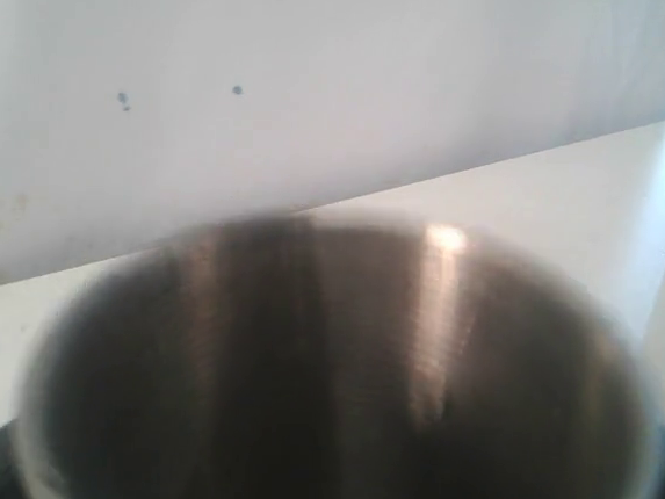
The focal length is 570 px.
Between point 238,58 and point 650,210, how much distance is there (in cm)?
33.6

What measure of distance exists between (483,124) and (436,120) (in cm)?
6.2

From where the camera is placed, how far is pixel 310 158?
0.447 meters

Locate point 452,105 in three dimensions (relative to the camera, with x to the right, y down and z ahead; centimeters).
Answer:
(10.6, -12.8, 50.5)

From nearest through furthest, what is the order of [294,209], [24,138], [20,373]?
[20,373]
[24,138]
[294,209]

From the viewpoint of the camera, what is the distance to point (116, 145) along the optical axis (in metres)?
0.357

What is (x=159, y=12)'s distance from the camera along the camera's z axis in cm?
33.3

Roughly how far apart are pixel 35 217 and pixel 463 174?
0.342 m

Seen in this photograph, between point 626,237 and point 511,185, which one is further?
point 511,185

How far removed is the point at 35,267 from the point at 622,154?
0.521 m

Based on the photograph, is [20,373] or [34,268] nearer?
[20,373]

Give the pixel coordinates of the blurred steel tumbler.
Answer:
[339, 376]

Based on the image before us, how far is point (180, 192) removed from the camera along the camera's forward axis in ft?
1.305

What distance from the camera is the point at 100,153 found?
1.161ft

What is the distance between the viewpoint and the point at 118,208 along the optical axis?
37.8cm

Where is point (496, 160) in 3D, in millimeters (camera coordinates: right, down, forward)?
(165, -90, 577)

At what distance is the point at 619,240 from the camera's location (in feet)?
1.344

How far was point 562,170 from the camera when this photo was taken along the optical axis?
0.524m
